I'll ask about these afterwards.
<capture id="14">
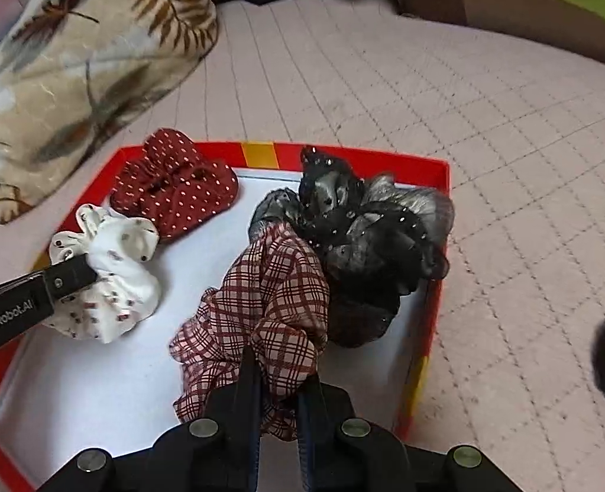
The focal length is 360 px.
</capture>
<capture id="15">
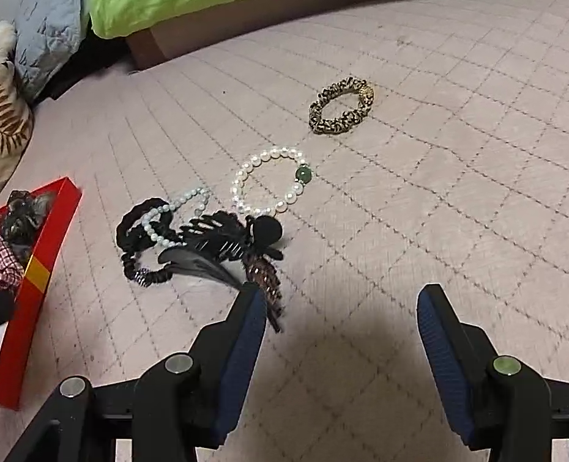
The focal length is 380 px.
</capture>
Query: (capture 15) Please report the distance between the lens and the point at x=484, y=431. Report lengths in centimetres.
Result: 6.2
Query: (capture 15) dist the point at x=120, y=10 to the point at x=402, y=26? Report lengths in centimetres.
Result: 41.5
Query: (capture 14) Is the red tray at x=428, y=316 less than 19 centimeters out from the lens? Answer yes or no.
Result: yes
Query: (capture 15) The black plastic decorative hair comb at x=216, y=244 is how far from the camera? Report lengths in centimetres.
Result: 23.5
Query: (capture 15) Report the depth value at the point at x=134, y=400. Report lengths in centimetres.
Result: 7.1
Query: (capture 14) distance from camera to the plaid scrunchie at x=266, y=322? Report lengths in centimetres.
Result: 11.1
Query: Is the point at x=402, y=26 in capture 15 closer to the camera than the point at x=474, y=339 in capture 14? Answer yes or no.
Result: no
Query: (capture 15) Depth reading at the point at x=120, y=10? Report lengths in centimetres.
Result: 46.1
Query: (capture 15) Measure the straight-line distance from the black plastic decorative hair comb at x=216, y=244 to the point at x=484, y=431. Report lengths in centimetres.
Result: 19.5
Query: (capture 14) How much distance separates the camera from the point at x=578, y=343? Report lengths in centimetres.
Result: 14.3
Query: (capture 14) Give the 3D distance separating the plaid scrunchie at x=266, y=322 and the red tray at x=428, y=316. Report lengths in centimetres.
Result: 8.0
